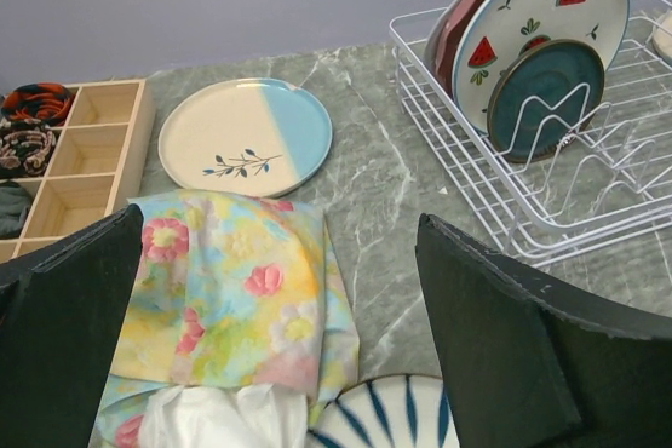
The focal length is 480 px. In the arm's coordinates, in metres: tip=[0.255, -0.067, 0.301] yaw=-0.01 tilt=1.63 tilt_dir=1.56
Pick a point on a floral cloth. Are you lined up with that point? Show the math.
Floral cloth: at (227, 296)
Going straight down, the gripper lands at: (298, 434)
Offset right in the picture ≈ -0.061 m
Offset up in the picture ≈ 0.104 m
Picture right, in the arm's axes = (cos(yaw), sin(yaw)) = (cos(-0.01), sin(-0.01)) = (1.000, -0.010)
Picture up, in the arm's axes = (-sin(yaw), cos(yaw)) = (0.010, 1.000)
Move = offset right · picture right + offset up · picture up = -0.061 · (1.000, -0.010) + 0.104 · (0.010, 1.000) = (-0.060, 0.105) m
New position = tip + move = (0.255, -0.067) + (-0.060, 0.105) = (0.195, 0.038) m
Length of the move = √((-0.060)² + 0.105²) = 0.121 m
Lined up (within 0.02 m)? 0.121 ≥ 0.02, so no
